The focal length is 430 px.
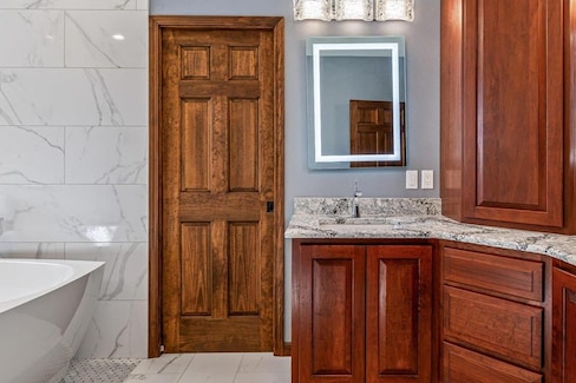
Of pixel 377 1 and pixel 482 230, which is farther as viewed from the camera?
pixel 377 1

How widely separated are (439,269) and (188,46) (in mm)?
2056

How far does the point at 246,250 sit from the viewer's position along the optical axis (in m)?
2.84

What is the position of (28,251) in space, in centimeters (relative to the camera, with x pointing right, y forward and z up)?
(-162, 281, -37)

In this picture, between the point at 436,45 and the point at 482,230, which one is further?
the point at 436,45

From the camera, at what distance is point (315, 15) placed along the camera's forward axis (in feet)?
8.48

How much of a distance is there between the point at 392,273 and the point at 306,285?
417mm

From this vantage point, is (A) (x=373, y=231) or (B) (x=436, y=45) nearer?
(A) (x=373, y=231)

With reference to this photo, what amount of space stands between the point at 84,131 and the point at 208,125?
30.0 inches

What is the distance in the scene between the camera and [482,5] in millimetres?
2073

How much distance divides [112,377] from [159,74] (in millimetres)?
1831

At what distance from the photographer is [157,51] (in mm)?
2718

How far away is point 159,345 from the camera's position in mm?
2841

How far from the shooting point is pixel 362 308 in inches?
80.5

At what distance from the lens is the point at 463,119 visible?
220 centimetres

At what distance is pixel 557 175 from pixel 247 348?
6.88 ft

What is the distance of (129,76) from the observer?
2727mm

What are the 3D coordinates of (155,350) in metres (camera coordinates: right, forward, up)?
(-0.83, 2.81, -1.00)

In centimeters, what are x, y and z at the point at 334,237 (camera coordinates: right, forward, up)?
(23, 203, -22)

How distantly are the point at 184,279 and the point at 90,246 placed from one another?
620 mm

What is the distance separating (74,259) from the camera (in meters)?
2.82
